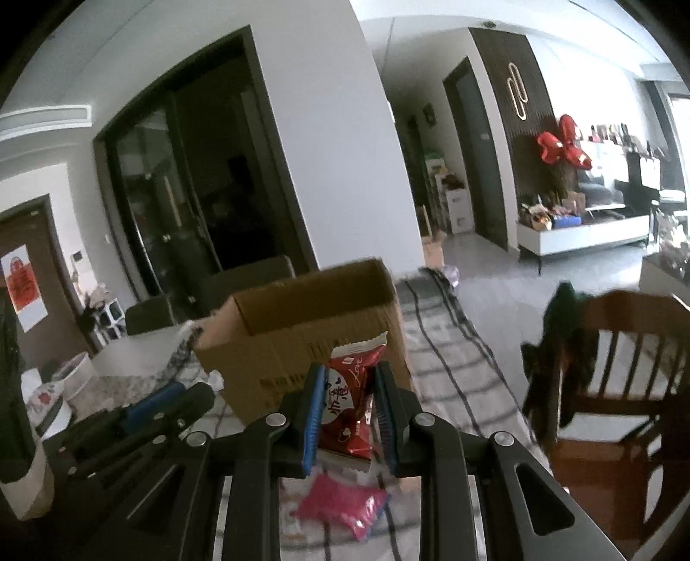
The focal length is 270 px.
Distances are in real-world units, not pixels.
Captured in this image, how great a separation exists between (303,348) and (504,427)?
0.23 m

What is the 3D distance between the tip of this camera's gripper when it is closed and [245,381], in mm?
193

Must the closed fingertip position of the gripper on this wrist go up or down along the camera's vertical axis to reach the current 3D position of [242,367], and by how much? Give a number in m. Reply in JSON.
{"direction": "down", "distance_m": 0.038}

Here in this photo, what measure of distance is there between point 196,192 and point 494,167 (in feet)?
8.87

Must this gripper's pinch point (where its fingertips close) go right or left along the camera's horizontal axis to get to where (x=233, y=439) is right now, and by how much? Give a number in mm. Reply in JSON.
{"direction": "left", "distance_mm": 37}

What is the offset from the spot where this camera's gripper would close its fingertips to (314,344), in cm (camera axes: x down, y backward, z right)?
(0.8, -11.9, -3.4)

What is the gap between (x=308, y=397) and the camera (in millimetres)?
86

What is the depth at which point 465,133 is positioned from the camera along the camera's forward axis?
2.59 meters

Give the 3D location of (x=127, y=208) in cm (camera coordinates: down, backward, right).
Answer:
(-68.4, -143.3, -170.6)

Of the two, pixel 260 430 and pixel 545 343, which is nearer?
pixel 260 430

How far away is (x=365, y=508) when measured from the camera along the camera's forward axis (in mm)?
184

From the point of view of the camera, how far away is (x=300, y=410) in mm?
81

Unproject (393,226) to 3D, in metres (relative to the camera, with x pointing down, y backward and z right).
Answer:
(-0.378, -1.379, 0.239)

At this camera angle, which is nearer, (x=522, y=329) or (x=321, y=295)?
(x=321, y=295)

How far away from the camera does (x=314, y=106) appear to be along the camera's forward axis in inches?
43.78

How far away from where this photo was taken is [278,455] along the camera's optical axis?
0.208ft

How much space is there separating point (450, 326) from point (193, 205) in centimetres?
170.4

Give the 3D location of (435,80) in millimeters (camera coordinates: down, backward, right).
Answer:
(-2895, -2536, 1149)

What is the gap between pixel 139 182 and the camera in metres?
1.37

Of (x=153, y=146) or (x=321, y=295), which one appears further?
(x=153, y=146)

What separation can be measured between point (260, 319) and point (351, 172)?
3.640 feet

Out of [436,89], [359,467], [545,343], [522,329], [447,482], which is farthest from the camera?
[436,89]

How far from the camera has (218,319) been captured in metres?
0.33

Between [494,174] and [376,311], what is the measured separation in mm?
2840

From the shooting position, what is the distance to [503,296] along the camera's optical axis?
172.4 centimetres

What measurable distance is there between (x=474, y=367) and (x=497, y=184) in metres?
2.72

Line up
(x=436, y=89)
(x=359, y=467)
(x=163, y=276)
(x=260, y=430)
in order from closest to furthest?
(x=260, y=430) → (x=359, y=467) → (x=163, y=276) → (x=436, y=89)
